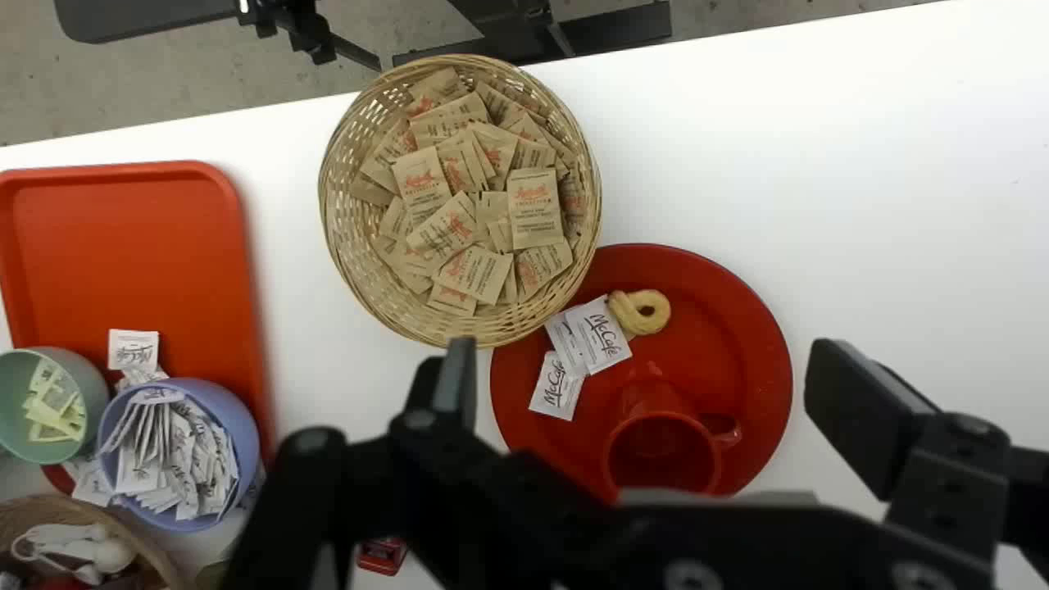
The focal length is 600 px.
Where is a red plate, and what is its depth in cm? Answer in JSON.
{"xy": [737, 328], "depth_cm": 50.3}
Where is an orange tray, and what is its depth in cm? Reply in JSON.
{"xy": [124, 247], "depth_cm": 59.7}
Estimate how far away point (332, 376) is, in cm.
59.5
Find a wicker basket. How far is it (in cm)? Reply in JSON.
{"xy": [344, 247], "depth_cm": 47.5}
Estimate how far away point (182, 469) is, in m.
0.56
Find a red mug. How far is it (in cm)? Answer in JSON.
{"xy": [664, 451], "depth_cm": 54.9}
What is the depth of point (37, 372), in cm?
61.1
